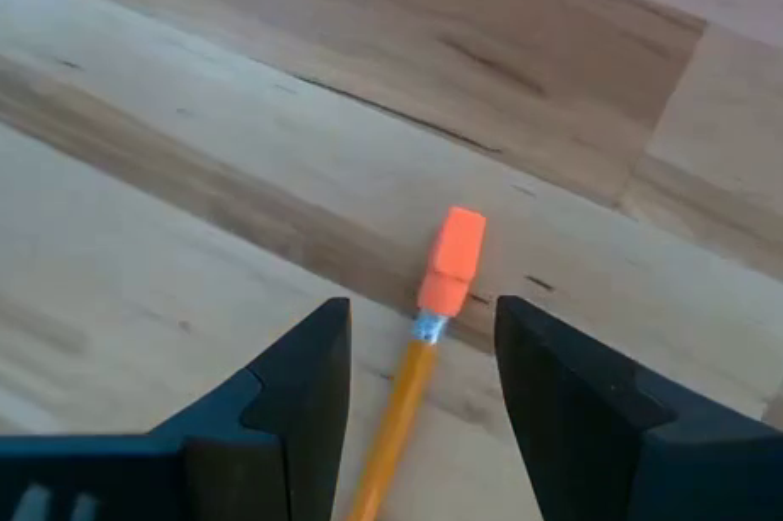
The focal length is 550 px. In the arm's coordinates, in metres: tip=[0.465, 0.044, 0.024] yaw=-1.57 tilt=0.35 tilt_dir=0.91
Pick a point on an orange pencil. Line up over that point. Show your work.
Orange pencil: at (456, 255)
Where the gripper would land: (447, 295)
Gap right in the image ≈ 0.002 m
Gap up in the image ≈ 0.010 m
Image right, in the arm's axes = (cos(yaw), sin(yaw)) = (cos(-1.57), sin(-1.57)) = (0.001, -1.000)
Image up, in the arm's axes = (-sin(yaw), cos(yaw)) = (1.000, 0.001)
Move = gap right * image right + gap up * image up = 0.002 * (0.001, -1.000) + 0.010 * (1.000, 0.001) = (0.010, -0.002) m
New position = tip + move = (0.465, 0.044) + (0.010, -0.002) = (0.475, 0.042) m
Distance to move = sqrt(0.010^2 + (-0.002)^2) = 0.010 m
Lined up before the move (within 0.02 m)? 0.010 < 0.02, so yes
